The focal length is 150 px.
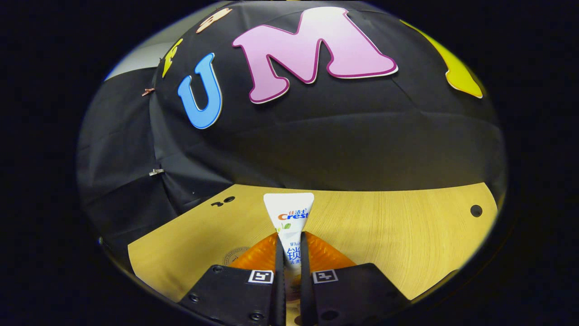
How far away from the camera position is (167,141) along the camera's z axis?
2.300ft

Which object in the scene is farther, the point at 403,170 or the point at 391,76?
the point at 403,170

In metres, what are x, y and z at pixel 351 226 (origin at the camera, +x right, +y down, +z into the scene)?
(0.130, 0.141, 0.264)

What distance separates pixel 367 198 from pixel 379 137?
0.182 metres

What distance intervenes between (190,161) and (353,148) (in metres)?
0.857

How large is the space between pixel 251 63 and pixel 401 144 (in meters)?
0.426

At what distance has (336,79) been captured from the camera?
0.773 ft

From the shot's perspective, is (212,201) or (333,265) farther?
(212,201)

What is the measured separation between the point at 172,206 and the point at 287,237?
104.3 centimetres

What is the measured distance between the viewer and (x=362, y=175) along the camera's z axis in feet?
1.141

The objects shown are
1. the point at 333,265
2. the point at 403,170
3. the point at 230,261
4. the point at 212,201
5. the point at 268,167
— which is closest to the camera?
the point at 333,265

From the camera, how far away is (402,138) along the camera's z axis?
240 mm

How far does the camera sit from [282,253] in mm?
95

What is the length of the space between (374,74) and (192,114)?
65.4cm

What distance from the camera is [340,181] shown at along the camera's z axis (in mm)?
397

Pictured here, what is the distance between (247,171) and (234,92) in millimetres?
354

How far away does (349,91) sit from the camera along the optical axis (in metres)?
0.240

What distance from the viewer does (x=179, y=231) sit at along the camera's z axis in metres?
0.370

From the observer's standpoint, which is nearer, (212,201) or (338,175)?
(338,175)

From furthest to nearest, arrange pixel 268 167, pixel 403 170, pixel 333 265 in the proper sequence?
pixel 268 167 → pixel 403 170 → pixel 333 265

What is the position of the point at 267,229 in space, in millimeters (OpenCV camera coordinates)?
(-56, 177, 332)

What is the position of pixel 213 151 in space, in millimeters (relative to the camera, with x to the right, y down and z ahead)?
(-338, -82, 580)

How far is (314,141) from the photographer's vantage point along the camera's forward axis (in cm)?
35.1
